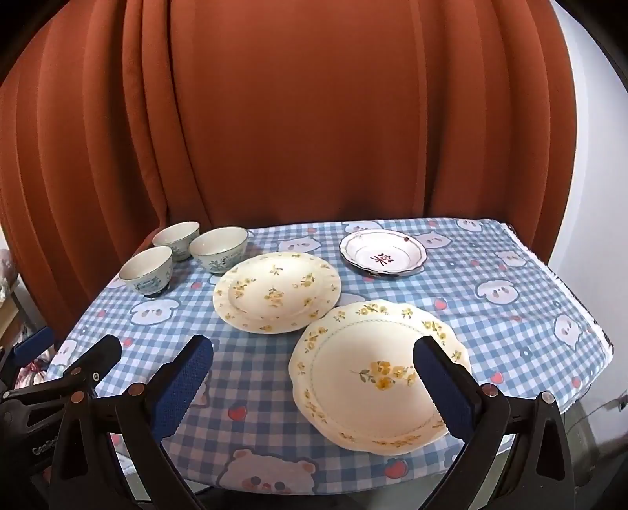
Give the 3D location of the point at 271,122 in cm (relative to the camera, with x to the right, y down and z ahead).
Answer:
(-9.4, -34.0, 48.2)

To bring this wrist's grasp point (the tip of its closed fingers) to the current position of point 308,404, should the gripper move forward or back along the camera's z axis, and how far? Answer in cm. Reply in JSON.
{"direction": "forward", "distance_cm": 8.5}

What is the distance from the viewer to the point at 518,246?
500mm

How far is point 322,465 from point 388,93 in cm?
67.5

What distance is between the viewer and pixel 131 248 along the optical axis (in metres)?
0.608

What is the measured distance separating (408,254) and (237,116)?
1.628ft

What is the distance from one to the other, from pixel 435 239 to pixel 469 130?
332mm

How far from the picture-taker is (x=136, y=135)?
40.9 cm

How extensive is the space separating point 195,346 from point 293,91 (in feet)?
1.827

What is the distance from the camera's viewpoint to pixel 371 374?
0.263m

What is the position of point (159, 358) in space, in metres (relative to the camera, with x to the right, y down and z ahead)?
(-0.229, 0.134, 0.292)

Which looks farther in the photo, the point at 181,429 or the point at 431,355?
the point at 181,429

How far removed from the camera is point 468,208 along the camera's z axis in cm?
61.3

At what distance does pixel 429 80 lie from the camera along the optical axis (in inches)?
16.02

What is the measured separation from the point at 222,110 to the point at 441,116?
1.815 ft

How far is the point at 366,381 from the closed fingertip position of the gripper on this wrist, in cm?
17.0

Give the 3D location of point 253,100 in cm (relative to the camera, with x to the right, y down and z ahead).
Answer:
(-13.4, -38.7, 44.4)

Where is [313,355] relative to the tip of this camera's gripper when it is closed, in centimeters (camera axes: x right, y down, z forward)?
(0.0, 6.7, 14.8)

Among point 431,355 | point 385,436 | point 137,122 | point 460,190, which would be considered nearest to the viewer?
point 431,355

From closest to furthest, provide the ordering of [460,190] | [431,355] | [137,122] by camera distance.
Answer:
[431,355] < [137,122] < [460,190]

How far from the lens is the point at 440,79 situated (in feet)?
1.332

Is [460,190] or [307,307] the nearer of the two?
[307,307]

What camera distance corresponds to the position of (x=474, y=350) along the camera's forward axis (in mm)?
275

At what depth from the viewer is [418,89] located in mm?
414

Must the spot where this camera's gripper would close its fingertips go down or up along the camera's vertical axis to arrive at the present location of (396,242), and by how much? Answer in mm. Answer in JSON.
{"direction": "up", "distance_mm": 95}

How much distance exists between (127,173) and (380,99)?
2.370 ft
